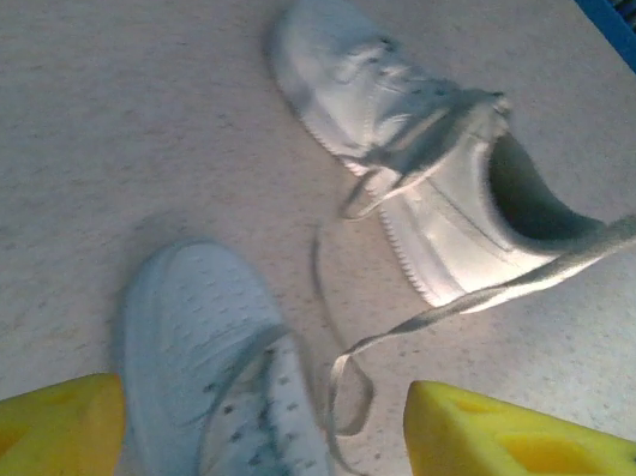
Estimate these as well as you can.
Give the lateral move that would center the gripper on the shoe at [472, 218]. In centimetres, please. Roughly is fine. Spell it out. right by thirteen centimetres
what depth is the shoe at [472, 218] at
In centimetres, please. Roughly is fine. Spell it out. twenty-eight centimetres
